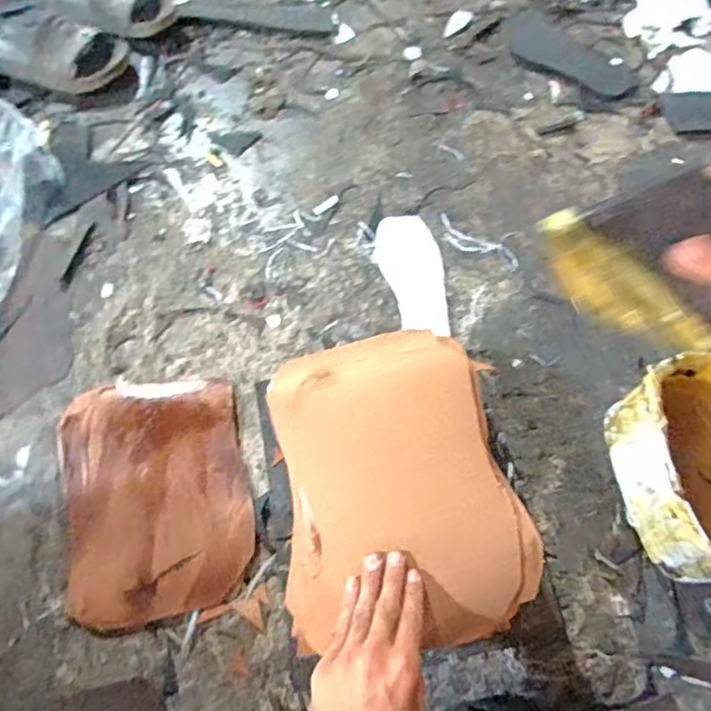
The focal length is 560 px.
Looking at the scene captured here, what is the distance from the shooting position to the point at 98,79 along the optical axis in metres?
0.907

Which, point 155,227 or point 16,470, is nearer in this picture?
point 16,470

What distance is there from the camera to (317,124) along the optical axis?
0.878 metres

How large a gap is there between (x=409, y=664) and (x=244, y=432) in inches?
14.18

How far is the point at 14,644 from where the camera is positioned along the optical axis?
22.87 inches

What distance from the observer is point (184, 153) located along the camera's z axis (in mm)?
858

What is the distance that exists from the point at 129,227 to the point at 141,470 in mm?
362

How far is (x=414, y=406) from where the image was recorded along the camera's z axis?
53.1cm

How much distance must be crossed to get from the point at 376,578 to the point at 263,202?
56.1 centimetres

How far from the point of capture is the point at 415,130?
87.6cm

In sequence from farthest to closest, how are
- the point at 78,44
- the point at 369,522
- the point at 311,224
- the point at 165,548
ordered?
the point at 78,44, the point at 311,224, the point at 165,548, the point at 369,522

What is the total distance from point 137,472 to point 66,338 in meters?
0.214

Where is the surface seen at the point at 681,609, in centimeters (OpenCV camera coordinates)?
(32.6, 25.4, 56.0)

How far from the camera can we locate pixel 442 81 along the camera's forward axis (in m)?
0.926

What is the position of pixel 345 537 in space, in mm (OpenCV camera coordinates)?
(-9, 157, 483)

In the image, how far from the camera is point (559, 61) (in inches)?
36.75

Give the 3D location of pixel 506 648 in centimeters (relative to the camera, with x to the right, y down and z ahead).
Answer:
(15.1, 29.3, 55.9)

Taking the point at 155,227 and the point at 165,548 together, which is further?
the point at 155,227

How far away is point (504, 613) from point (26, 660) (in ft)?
1.583

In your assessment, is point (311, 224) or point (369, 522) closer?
point (369, 522)

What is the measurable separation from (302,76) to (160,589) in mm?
792

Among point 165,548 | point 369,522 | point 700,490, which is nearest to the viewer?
point 369,522

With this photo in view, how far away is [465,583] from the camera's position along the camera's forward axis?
47.0 centimetres
